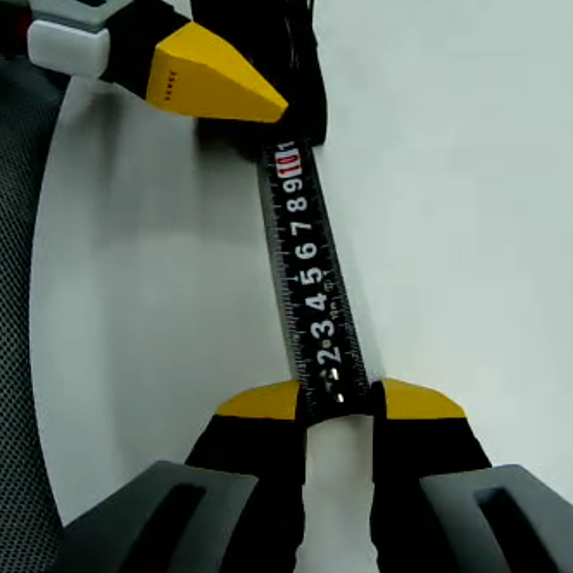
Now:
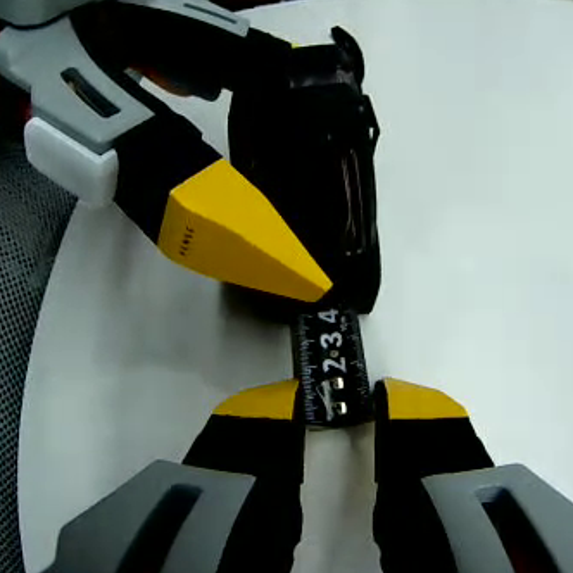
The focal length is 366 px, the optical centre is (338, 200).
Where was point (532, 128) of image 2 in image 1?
[472, 2]
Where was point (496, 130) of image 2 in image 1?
[437, 4]
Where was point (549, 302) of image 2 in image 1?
[496, 141]
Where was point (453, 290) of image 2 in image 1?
[405, 133]
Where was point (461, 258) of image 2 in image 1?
[410, 106]
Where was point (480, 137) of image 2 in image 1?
[423, 10]
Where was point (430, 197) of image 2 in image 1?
[378, 60]
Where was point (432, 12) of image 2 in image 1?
out of view
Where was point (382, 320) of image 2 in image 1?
[344, 162]
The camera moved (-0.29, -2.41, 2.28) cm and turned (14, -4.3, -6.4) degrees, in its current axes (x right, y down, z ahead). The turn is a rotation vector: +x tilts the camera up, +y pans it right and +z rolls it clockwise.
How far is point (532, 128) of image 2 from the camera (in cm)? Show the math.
Same point in image 1: (472, 2)
Lens distortion: too large to triangulate
Depth ≈ 20.4 cm
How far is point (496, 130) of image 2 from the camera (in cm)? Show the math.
Same point in image 1: (437, 4)
Lens distortion: too large to triangulate
Depth ≈ 20.4 cm
